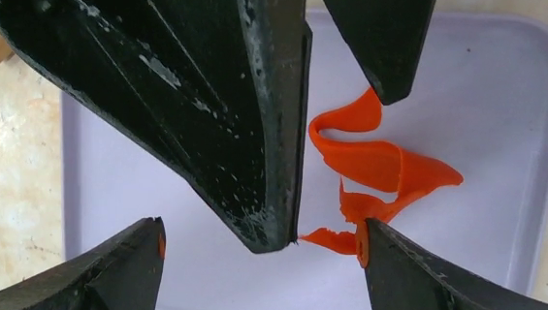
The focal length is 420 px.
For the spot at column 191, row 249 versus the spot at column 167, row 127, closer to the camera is the spot at column 167, row 127.
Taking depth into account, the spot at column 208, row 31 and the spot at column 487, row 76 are 206 mm apart.
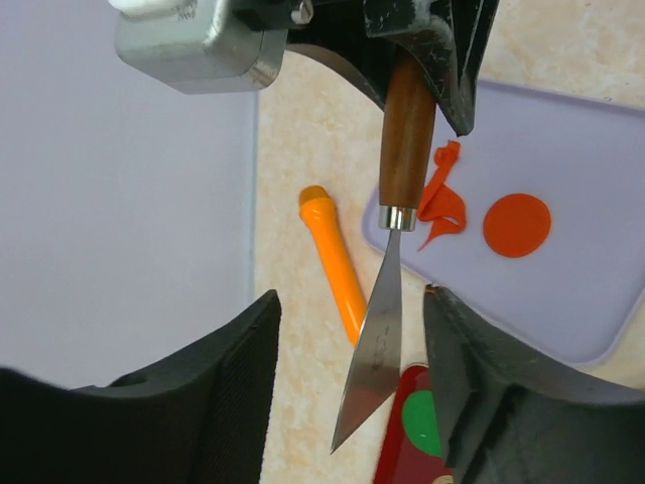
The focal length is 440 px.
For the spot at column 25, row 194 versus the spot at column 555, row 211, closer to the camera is the spot at column 555, row 211.
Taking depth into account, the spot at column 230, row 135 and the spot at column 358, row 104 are 261 mm apart.
